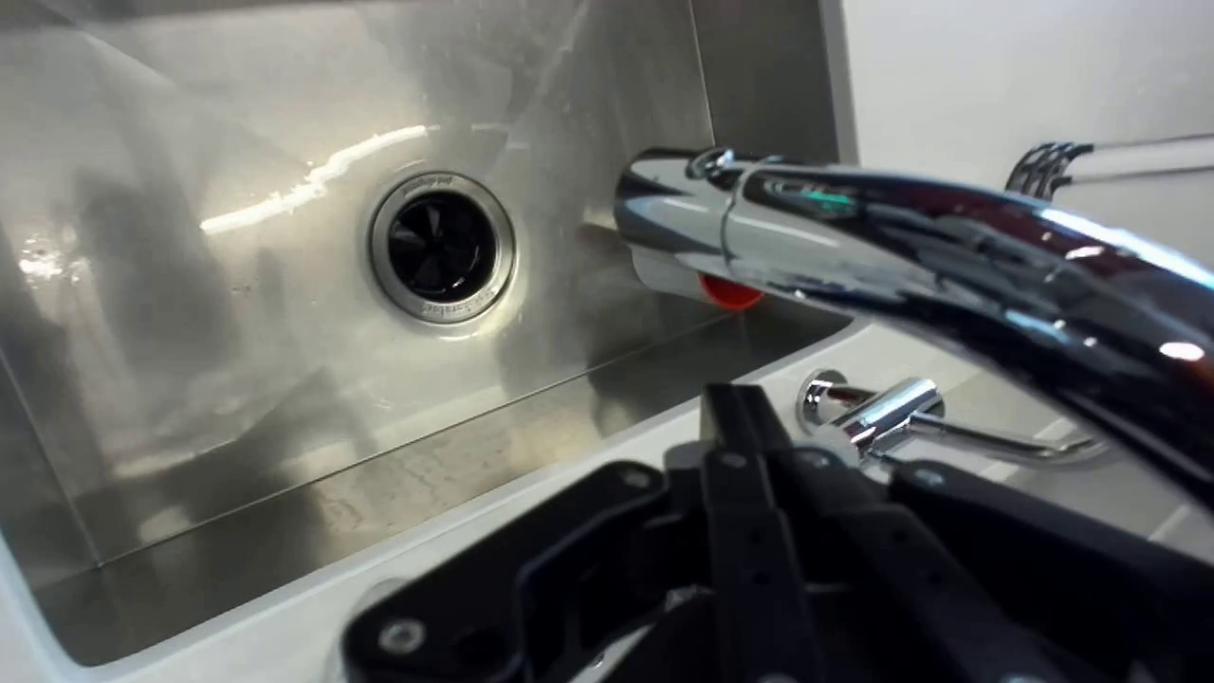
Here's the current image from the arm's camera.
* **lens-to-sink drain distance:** 55.2 cm
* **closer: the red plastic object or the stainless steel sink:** the stainless steel sink
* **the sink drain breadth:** 11.4 cm
